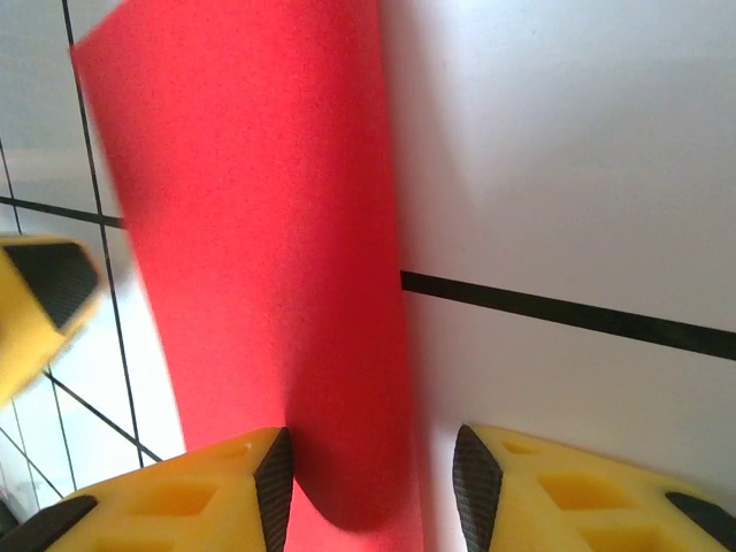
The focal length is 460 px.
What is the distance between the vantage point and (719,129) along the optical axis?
58 mm

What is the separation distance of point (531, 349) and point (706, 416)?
2.6 cm

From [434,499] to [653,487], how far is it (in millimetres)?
49

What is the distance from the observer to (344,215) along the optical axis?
0.086 metres

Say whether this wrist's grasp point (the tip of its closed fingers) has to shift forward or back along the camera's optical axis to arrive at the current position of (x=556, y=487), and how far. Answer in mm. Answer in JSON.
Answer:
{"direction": "back", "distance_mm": 22}

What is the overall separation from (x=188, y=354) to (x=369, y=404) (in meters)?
0.071

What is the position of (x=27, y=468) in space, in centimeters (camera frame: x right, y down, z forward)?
(-26.8, 14.8, 35.4)

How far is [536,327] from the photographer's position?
7.8cm

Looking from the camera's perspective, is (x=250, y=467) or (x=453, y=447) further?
(x=453, y=447)

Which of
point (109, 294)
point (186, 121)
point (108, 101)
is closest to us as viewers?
point (186, 121)

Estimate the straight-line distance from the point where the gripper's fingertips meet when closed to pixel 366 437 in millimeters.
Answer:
4

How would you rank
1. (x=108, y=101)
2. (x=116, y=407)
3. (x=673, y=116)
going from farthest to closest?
(x=116, y=407) > (x=108, y=101) > (x=673, y=116)

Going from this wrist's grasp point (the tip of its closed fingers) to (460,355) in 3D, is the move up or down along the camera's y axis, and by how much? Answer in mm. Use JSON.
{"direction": "up", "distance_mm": 20}

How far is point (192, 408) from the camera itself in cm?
14.6

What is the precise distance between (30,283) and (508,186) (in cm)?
13.1

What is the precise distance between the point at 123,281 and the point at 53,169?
0.064 m

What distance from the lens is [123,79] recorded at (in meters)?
0.124

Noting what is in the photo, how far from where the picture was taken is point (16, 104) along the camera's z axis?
19.7 cm

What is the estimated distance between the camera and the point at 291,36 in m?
0.081

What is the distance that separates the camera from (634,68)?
0.061m

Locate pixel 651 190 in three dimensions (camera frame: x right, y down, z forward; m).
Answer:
(0.040, -0.013, 0.063)

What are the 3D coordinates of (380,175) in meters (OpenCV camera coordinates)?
(0.002, -0.020, 0.084)

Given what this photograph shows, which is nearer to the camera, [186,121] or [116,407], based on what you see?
[186,121]

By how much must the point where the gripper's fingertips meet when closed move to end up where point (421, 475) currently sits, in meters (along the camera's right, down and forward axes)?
(0.010, 0.008, 0.006)

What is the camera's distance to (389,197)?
86 millimetres

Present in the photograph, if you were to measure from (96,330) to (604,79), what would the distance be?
0.213 m
